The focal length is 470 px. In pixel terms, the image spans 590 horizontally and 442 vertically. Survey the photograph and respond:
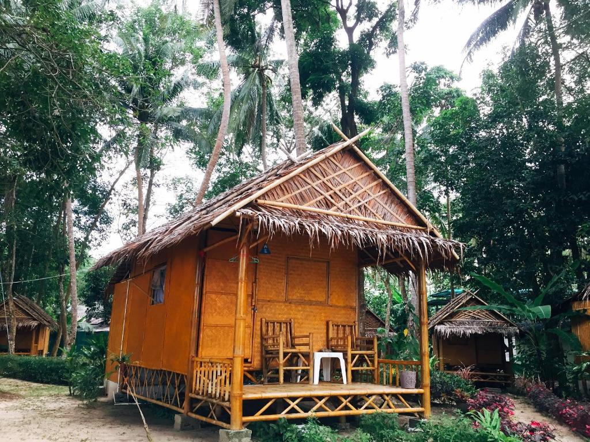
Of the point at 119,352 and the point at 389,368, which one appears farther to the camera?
the point at 119,352

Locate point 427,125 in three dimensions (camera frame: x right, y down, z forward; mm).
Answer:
(4573, -3283, 16109)

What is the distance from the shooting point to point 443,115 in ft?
43.9

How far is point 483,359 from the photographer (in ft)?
45.8

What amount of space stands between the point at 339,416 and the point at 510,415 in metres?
2.42

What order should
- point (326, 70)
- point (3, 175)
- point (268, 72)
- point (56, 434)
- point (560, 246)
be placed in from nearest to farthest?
1. point (56, 434)
2. point (3, 175)
3. point (560, 246)
4. point (326, 70)
5. point (268, 72)

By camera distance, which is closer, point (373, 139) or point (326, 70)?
point (326, 70)

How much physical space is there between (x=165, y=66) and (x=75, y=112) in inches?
455

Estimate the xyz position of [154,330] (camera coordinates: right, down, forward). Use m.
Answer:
(-2.19, 1.70, 7.30)

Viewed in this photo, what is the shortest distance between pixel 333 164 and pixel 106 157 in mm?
3642

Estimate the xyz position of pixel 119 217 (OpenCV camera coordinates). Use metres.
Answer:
(-7.42, -0.16, 19.78)

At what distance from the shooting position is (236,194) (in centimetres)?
652

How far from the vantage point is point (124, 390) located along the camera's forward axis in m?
8.23

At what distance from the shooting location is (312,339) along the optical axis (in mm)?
6691

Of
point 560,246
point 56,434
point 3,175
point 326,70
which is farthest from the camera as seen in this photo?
point 326,70

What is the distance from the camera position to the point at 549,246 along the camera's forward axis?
37.1ft

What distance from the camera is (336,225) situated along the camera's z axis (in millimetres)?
5848

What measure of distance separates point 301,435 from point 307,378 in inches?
76.5

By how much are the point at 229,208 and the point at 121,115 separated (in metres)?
2.48

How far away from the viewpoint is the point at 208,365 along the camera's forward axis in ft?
18.2

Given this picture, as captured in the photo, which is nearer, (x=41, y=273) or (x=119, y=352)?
(x=119, y=352)

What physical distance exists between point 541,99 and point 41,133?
11902 millimetres

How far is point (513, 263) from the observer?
11547 millimetres
